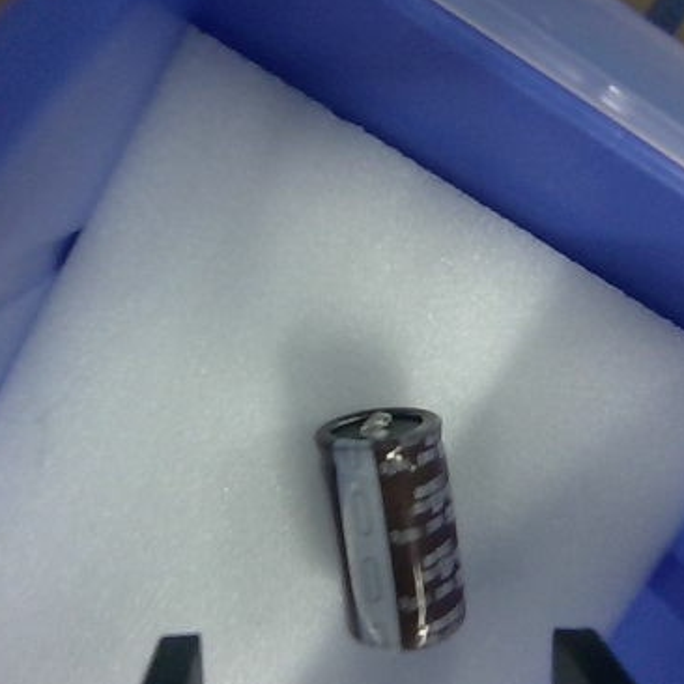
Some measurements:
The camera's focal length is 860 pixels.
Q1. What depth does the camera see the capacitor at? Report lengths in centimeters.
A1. ~21.0 cm.

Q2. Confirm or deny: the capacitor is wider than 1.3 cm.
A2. Yes.

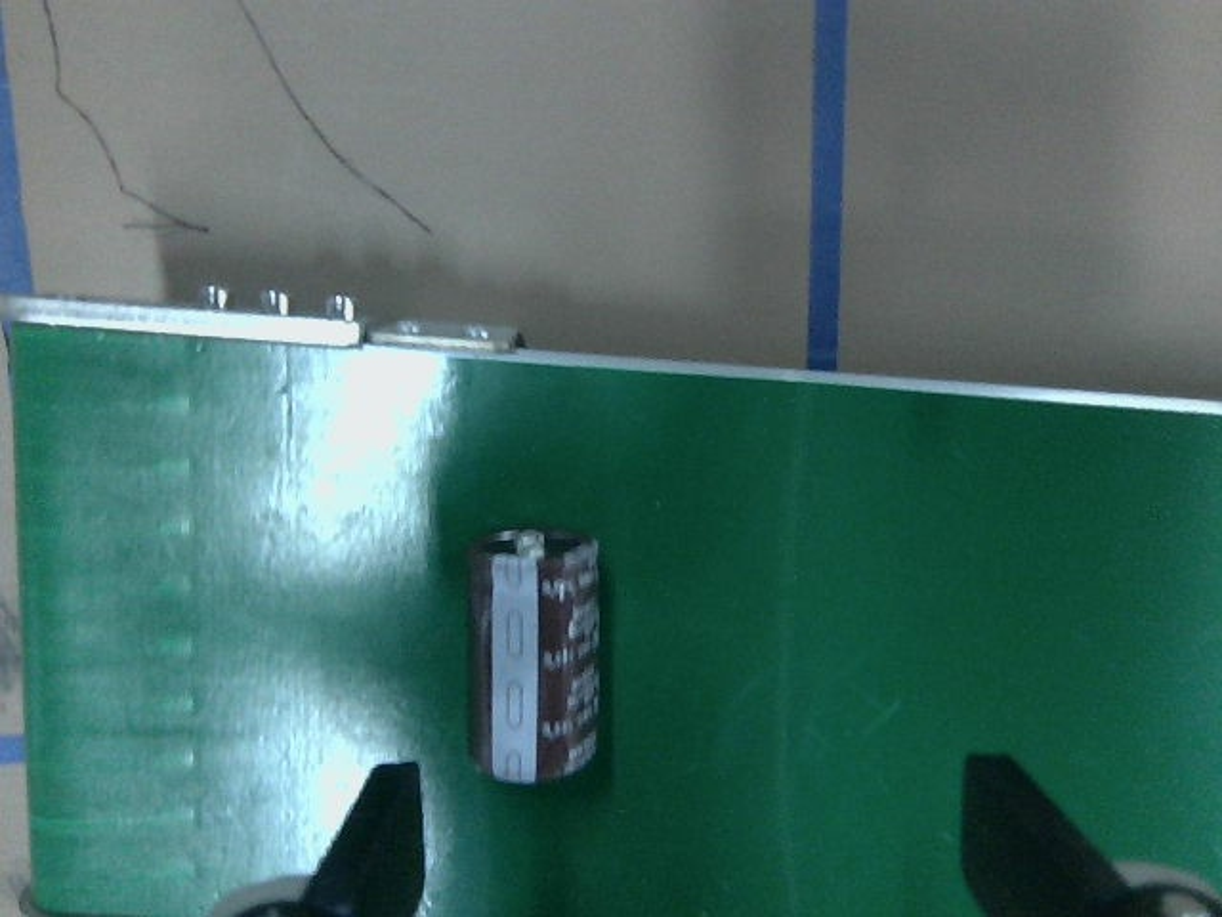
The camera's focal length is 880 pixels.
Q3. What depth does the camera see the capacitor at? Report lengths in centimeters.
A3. ~20.3 cm.

